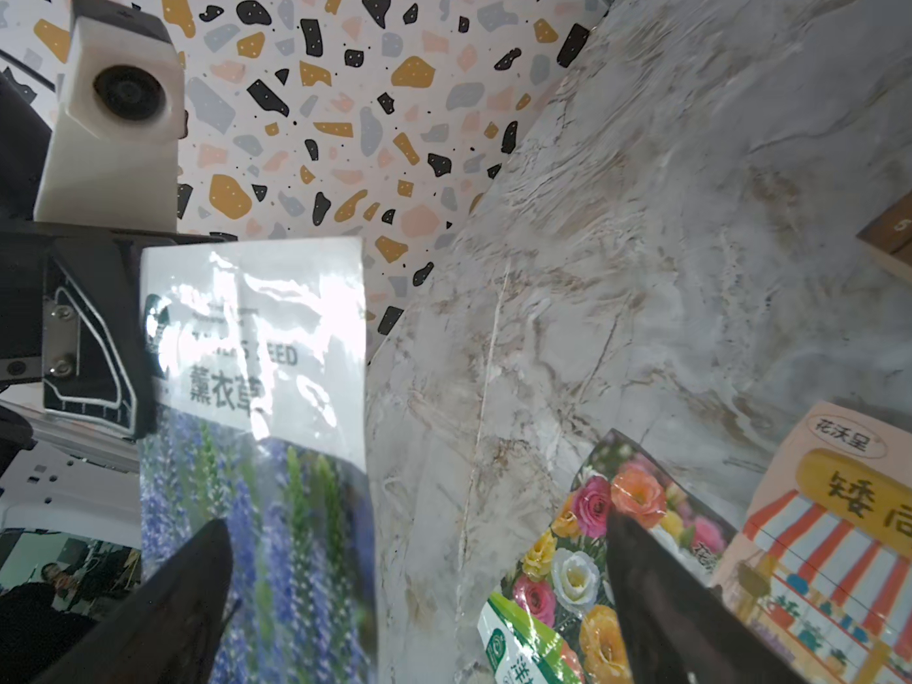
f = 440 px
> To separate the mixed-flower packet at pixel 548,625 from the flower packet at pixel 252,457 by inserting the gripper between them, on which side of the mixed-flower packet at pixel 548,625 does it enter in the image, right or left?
left
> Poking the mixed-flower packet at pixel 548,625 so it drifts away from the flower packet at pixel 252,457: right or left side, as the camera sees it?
left
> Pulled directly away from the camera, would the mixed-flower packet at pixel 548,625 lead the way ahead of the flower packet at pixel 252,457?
yes
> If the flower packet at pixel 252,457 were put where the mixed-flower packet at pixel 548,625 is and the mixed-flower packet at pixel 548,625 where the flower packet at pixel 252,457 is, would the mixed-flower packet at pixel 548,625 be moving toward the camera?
yes
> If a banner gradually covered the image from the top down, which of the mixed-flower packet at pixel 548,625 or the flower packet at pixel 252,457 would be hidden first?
the flower packet
